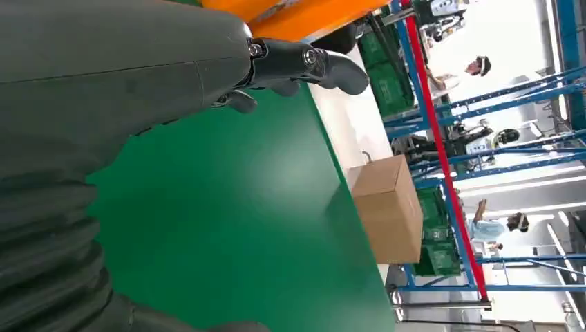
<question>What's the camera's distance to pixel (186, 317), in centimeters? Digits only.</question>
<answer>29.6</answer>
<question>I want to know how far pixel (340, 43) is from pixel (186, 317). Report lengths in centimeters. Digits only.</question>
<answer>62.6</answer>
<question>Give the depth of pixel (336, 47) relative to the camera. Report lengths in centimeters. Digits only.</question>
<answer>69.6</answer>
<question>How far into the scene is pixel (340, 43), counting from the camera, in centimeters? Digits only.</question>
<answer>68.8</answer>
